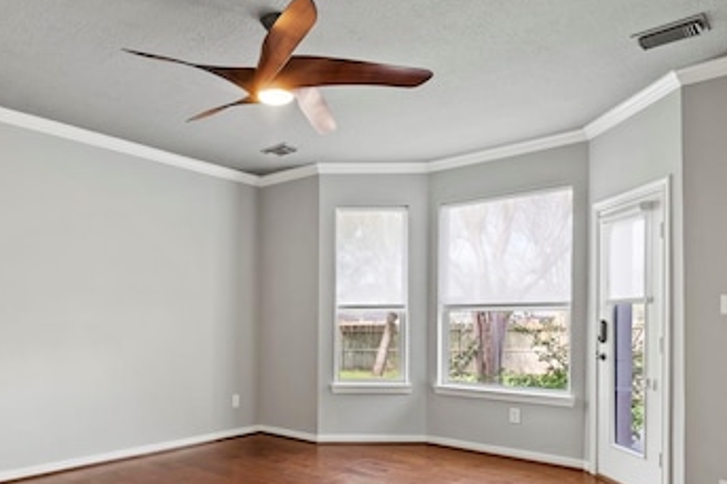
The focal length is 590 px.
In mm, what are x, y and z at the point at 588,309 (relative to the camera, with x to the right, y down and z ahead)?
(1758, 577, 5013)

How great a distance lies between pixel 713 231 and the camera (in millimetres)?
3890

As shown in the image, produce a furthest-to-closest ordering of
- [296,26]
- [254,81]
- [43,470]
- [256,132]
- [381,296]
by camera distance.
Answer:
[381,296] → [256,132] → [43,470] → [254,81] → [296,26]

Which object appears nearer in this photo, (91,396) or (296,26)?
(296,26)

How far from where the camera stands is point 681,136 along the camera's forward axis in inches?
161

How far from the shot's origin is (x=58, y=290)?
168 inches

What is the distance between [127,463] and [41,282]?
162 centimetres

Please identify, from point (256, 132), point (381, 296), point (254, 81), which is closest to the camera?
point (254, 81)

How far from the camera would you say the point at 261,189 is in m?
6.33

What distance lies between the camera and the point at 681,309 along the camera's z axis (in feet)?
12.9

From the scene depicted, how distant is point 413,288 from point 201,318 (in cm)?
207

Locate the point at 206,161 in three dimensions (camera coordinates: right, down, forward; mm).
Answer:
(-1535, -752, 5625)

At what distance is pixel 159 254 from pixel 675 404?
4.07m

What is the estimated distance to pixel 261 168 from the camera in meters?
5.98

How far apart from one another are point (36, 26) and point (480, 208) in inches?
155

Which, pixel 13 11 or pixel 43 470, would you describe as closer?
pixel 13 11

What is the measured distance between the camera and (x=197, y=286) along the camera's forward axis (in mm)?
5505

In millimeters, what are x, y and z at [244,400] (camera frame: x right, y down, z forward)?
(-1256, 1656, 5864)

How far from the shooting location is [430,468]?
4.68 metres

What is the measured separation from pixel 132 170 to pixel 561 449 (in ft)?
14.2

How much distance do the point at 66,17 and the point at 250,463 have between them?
3436 millimetres

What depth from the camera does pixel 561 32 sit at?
3.48 meters

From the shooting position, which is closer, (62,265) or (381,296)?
(62,265)
